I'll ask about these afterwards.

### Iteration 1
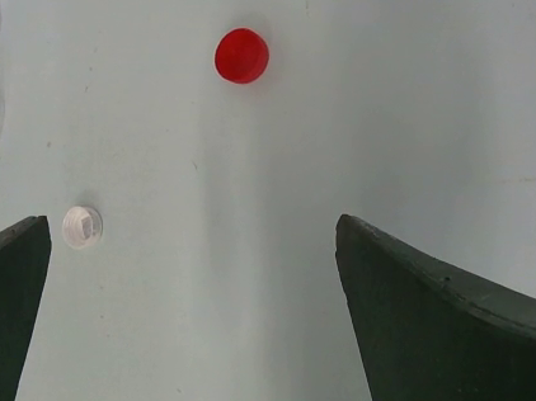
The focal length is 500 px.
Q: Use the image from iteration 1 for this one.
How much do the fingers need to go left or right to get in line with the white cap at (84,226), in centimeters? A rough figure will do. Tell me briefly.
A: Measured left/right from the fingertips, the white cap at (84,226) sits 8 cm left.

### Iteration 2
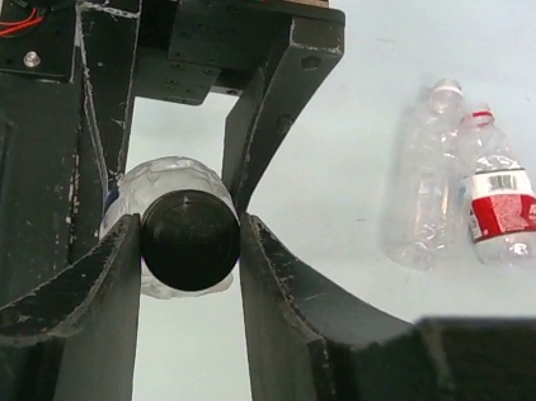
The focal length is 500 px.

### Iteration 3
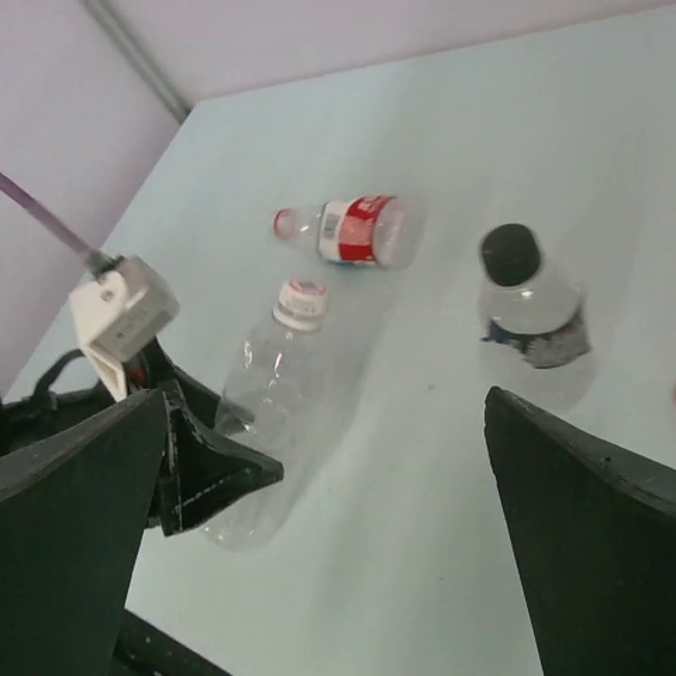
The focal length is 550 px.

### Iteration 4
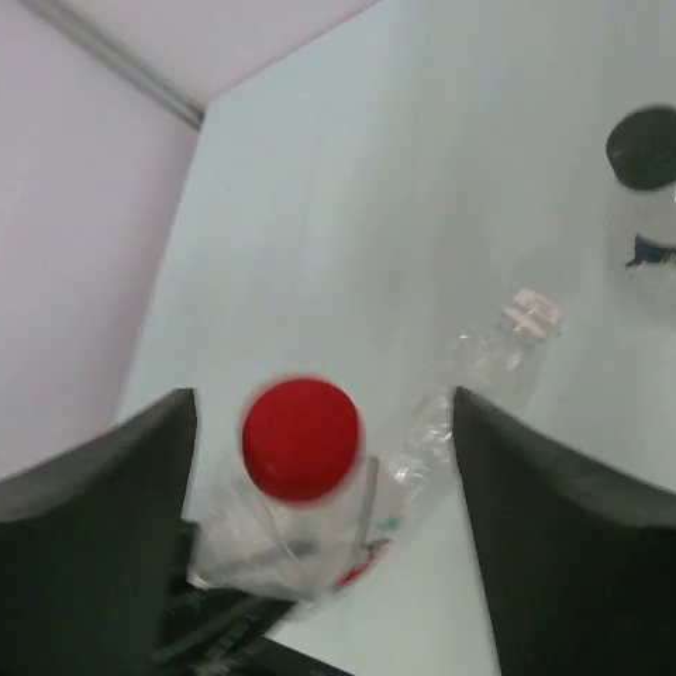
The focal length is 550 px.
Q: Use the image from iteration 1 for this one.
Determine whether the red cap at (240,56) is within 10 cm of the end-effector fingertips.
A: no
